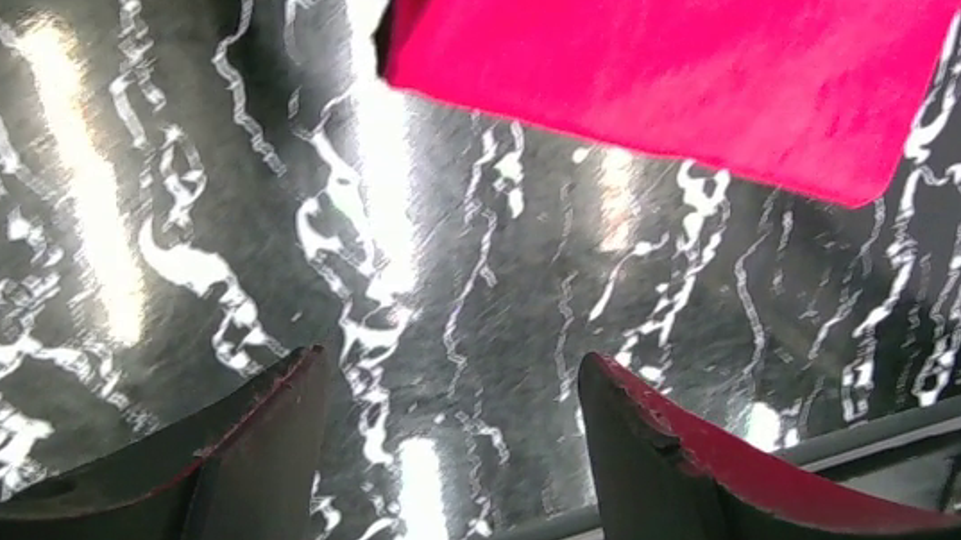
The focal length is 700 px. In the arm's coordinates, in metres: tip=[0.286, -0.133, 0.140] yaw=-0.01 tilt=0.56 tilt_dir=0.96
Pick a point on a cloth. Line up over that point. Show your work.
Cloth: at (716, 2)
Going straight down, the gripper lands at: (341, 196)
Gap right in the picture ≈ 0.137 m
Gap up in the picture ≈ 0.070 m
Picture right, in the arm's axes = (cos(yaw), sin(yaw)) = (cos(-0.01), sin(-0.01)) = (1.000, -0.010)
Picture up, in the arm's axes = (-sin(yaw), cos(yaw)) = (0.010, 1.000)
Move = gap right × picture right + gap up × picture up = 0.137 × (1.000, -0.010) + 0.070 × (0.010, 1.000) = (0.138, 0.069) m
Target = tip + move = (0.286, -0.133) + (0.138, 0.069) = (0.424, -0.064) m
Distance to move = √(0.138² + 0.069²) = 0.154 m
Lined up before moving (within 0.02 m)? 0.154 ≥ 0.02, so no
